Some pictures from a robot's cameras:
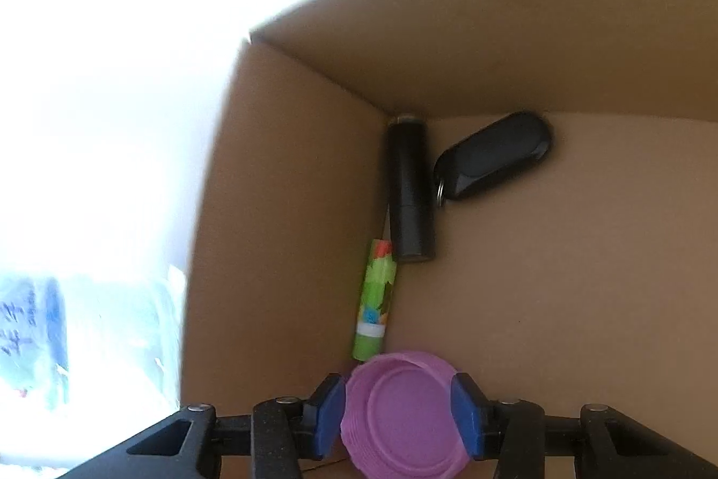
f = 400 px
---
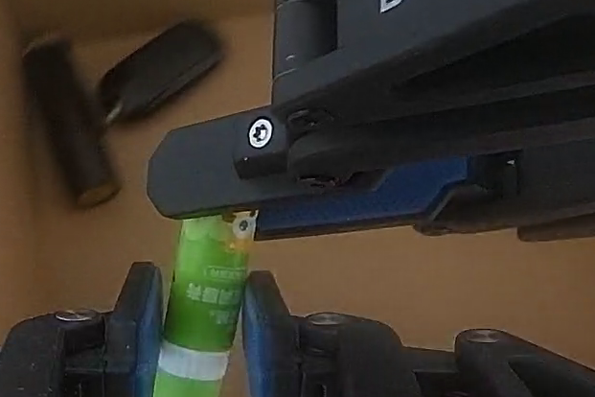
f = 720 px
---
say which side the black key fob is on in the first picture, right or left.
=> right
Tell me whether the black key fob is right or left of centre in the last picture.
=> left
